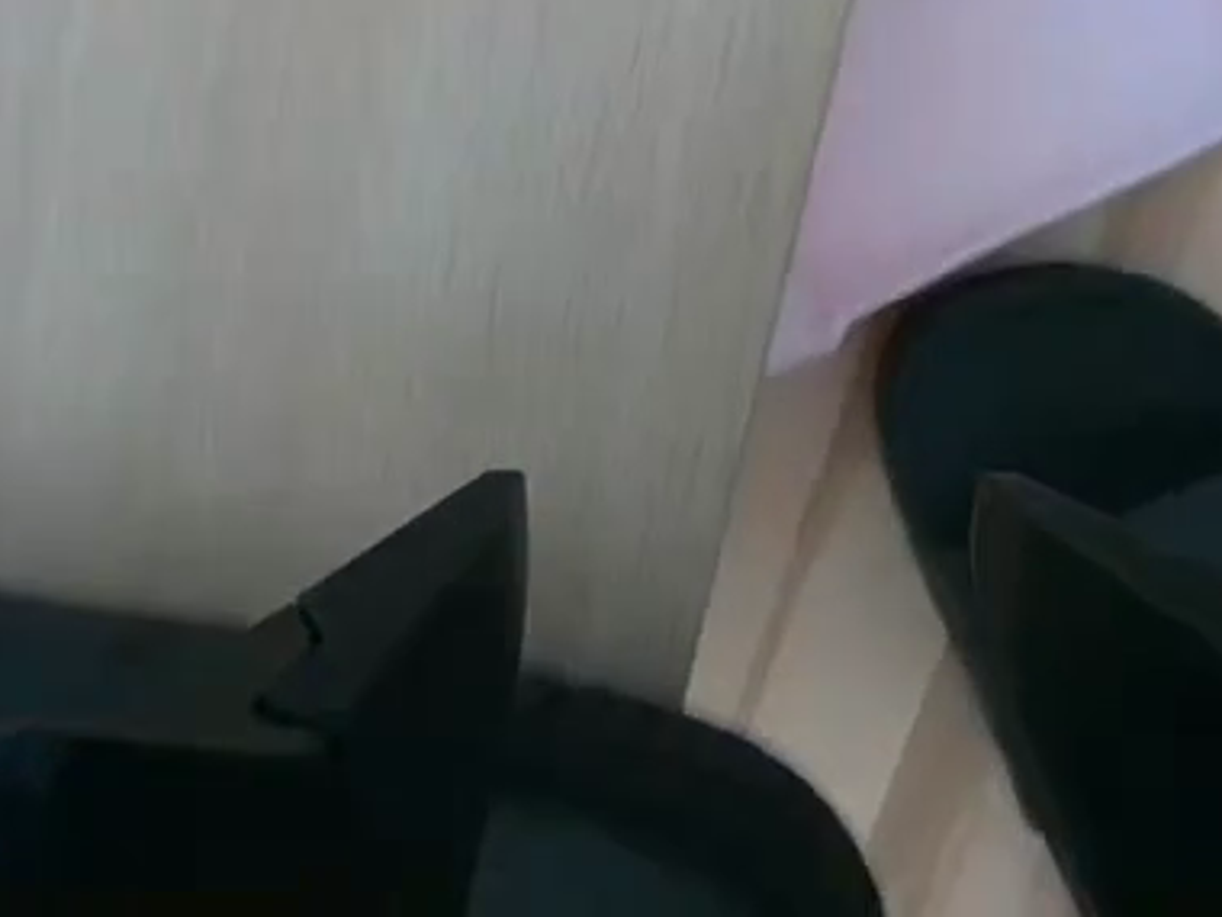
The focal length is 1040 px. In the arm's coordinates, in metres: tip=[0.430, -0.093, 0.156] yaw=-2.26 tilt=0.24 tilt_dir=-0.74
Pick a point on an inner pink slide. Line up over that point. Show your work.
Inner pink slide: pixel (1085, 1)
Going straight down, the gripper lands at: (748, 486)
Error right in the picture ≈ 0.085 m
Error up in the picture ≈ 0.083 m
Picture right, in the arm's axes = (cos(yaw), sin(yaw)) = (cos(-2.26), sin(-2.26)) = (-0.636, -0.772)
Picture up, in the arm's axes = (-sin(yaw), cos(yaw)) = (0.772, -0.636)
Move = error right × picture right + error up × picture up = 0.085 × (-0.636, -0.772) + 0.083 × (0.772, -0.636) = (0.010, -0.118) m
New position = tip + move = (0.430, -0.093) + (0.010, -0.118) = (0.440, -0.211) m
Length of the move = √(0.010² + (-0.118)²) = 0.118 m
Lined up already (within 0.02 m)? 0.118 ≥ 0.02, so no
